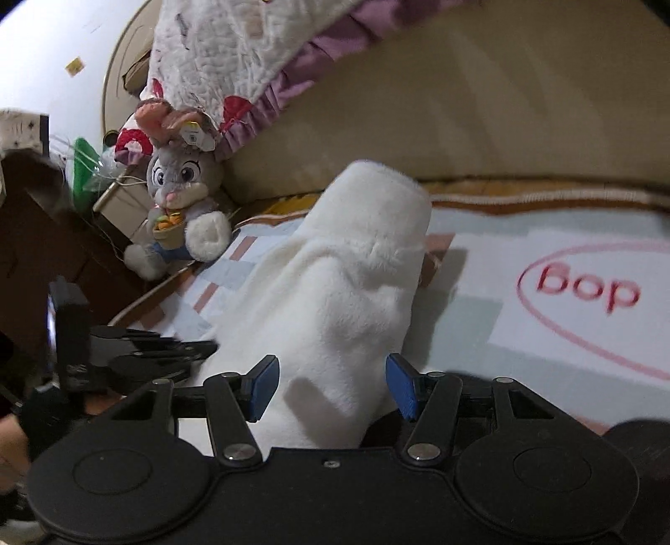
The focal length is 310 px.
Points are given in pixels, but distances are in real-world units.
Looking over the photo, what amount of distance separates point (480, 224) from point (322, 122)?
0.860 ft

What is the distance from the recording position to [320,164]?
494 mm

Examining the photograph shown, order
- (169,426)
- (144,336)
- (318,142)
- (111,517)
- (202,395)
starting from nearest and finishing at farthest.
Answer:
(111,517) < (169,426) < (202,395) < (144,336) < (318,142)

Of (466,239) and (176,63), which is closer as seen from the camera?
(466,239)

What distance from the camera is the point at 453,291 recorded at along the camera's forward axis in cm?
24.3

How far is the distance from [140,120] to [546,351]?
79.0 cm

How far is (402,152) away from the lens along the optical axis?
353 millimetres

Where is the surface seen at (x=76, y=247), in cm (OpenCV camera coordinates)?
(-61.9, -11.3, 57.2)

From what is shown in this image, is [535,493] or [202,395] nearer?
[535,493]

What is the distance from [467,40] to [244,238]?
0.600 metres

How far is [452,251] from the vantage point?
10.67 inches

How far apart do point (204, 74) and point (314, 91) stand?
25.0 centimetres

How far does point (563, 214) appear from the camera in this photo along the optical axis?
8.22 inches

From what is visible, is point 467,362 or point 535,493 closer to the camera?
point 535,493

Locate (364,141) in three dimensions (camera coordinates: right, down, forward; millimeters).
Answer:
(45, -201, 379)

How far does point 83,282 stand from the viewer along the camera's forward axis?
600mm

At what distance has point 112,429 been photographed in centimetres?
5.5

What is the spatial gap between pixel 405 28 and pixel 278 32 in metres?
0.140

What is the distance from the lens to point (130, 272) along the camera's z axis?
73.2 centimetres

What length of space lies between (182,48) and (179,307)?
0.584 m

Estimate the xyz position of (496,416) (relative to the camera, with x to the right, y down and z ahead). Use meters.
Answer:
(0.044, 0.033, 0.070)

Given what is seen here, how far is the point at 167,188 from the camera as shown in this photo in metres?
0.652

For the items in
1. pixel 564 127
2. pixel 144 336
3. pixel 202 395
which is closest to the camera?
pixel 202 395
